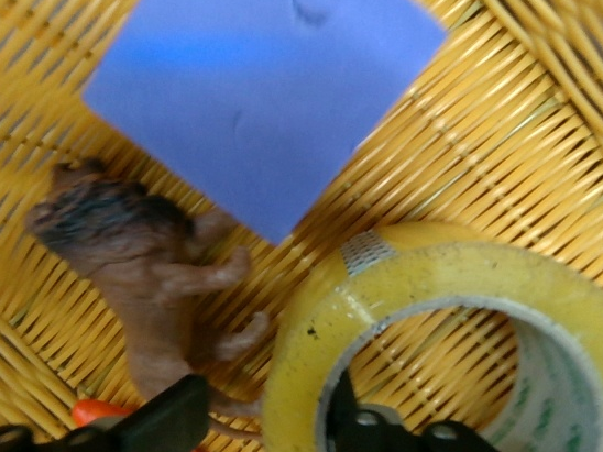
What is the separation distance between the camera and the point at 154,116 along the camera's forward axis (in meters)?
0.099

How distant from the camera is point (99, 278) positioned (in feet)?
0.437

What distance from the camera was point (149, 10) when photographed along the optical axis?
9.4 cm

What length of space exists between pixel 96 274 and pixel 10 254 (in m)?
0.056

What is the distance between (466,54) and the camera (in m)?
0.144

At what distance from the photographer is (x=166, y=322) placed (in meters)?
0.144

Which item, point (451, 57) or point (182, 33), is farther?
point (451, 57)

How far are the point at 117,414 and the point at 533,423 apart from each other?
0.151 m

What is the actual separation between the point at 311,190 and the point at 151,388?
9.6 centimetres

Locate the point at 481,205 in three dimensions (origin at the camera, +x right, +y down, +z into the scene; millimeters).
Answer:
(64, -7, 153)

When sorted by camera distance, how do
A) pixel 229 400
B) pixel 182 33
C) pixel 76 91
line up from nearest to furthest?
pixel 182 33, pixel 76 91, pixel 229 400

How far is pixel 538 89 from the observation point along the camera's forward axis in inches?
5.72

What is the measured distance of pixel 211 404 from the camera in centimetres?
15.6

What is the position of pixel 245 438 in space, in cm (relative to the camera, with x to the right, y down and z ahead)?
(-2.2, 8.3, 16.6)

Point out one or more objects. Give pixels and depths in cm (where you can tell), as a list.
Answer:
- pale core (551,398): 13.9 cm
- orange carrot (103,412)

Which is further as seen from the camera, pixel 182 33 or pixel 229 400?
pixel 229 400

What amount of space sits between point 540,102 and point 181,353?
153mm

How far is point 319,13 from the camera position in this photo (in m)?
0.094
